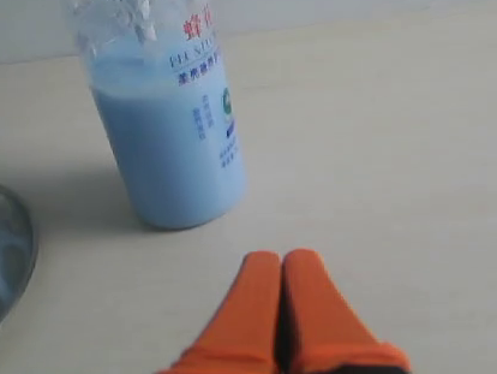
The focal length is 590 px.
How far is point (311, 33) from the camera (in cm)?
67.4
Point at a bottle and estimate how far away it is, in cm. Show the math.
Location: (171, 136)
Edges: (85, 60), (214, 30)
Size in pixels = √((214 − 85)² + (60 − 30)²) = 132 px
Real size ≈ 7.9 cm
Distance from the camera = focal length × real size / size in pixels = 590 × 7.9 / 132 = 35.3 cm
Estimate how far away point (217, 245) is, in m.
0.397
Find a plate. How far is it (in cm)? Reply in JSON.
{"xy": [15, 227], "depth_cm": 43.5}
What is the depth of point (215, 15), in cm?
68.4
